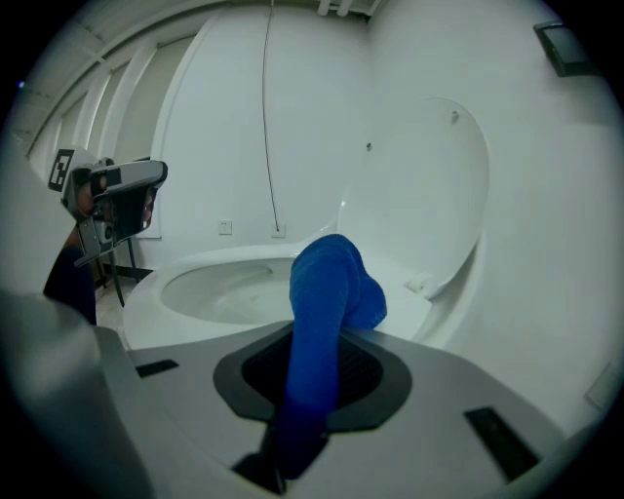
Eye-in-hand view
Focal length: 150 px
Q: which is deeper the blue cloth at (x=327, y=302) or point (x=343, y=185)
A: point (x=343, y=185)
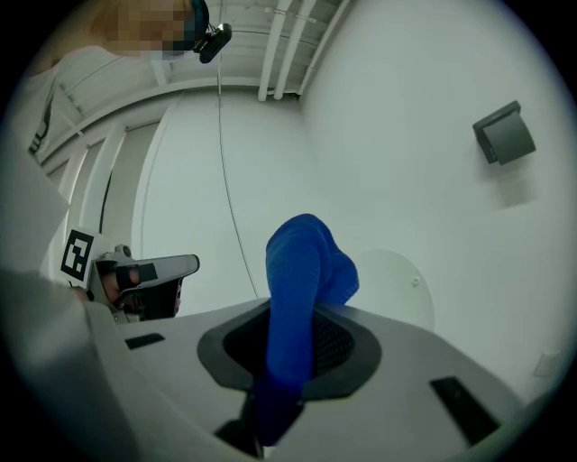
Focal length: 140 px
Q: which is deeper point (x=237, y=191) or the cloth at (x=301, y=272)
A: point (x=237, y=191)
